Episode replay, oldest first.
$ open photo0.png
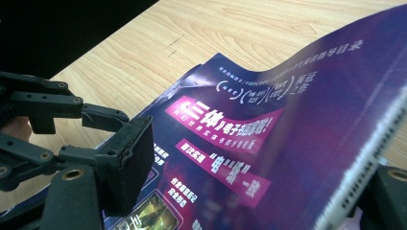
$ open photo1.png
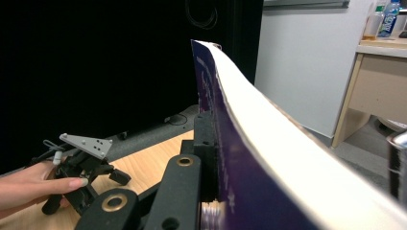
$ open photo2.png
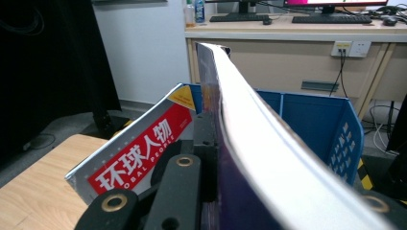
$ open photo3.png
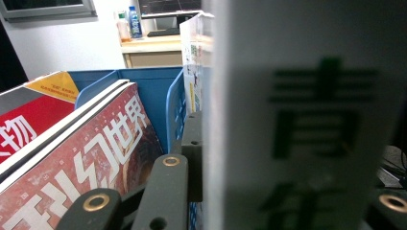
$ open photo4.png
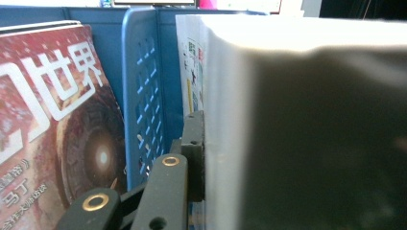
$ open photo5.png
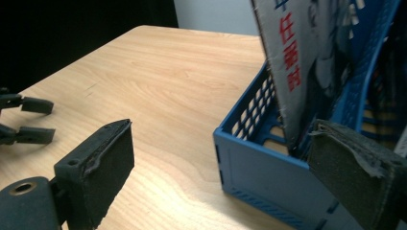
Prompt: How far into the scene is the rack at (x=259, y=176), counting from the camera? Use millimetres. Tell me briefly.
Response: 152 mm, roughly.

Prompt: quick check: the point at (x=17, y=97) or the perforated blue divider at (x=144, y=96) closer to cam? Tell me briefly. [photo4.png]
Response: Pretty sure it's the point at (x=17, y=97).

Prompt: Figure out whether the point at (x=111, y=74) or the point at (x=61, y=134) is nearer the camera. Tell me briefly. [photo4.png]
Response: It looks like the point at (x=61, y=134) is nearer.

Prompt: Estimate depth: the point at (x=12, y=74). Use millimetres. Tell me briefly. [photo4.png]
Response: Around 107 mm.

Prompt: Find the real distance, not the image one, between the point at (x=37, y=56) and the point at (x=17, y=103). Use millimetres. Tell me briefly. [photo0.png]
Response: Best guess: 1140 mm.

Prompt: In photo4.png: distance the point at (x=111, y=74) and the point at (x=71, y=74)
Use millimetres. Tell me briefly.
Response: Looks like 60 mm.

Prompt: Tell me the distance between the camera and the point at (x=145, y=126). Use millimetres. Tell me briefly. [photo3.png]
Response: 249 mm from the camera.

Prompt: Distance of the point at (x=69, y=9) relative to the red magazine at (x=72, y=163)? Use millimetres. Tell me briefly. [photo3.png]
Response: Approximately 1507 mm.

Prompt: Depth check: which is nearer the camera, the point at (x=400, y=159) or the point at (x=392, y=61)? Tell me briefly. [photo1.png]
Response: Pretty sure it's the point at (x=400, y=159).

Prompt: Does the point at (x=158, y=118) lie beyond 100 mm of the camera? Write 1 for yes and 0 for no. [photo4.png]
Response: 1

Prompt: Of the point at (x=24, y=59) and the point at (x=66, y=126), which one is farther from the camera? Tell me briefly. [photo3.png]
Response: The point at (x=24, y=59) is the more distant one.

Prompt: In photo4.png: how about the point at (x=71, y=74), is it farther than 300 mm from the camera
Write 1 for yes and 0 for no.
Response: 0

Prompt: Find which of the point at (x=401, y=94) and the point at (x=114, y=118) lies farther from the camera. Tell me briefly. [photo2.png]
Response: I think the point at (x=114, y=118).

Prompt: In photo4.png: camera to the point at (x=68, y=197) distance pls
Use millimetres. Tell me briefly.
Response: It's roughly 132 mm from the lens.

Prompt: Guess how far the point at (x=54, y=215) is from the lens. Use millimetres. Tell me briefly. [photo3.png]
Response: 120 mm.

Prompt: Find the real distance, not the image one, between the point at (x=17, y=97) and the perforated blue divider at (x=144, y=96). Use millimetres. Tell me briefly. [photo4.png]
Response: About 70 mm apart.

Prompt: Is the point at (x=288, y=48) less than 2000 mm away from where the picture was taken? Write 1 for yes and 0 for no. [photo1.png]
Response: 1

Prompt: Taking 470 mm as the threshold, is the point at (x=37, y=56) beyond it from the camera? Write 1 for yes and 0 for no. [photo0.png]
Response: 1

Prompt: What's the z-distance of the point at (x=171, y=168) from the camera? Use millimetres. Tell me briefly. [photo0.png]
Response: 165 mm from the camera.

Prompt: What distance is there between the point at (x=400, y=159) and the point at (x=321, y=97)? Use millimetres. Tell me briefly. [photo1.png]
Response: It comes to 1516 mm.

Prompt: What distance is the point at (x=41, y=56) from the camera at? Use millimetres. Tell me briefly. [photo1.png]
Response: The depth is 1020 mm.

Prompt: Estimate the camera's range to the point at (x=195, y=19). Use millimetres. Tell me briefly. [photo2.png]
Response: 1508 mm from the camera.

